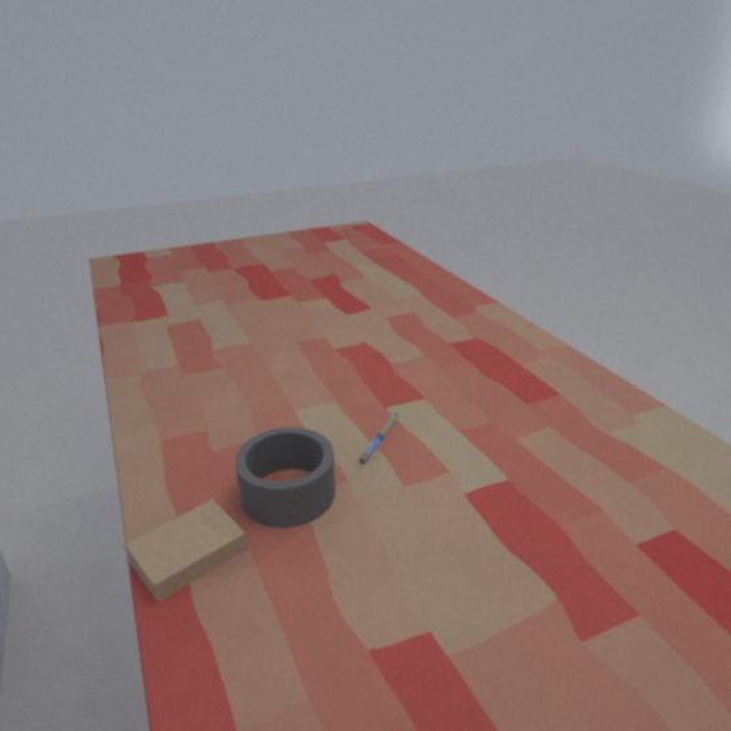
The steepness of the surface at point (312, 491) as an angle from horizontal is 90°.
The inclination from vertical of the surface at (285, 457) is 0°.
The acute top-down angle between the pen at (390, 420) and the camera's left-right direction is 65°.
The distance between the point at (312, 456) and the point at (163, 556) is 7 inches.
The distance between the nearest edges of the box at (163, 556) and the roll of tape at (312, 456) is 1 inch.
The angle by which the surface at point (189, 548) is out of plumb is 90°.
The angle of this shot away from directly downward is 60°.
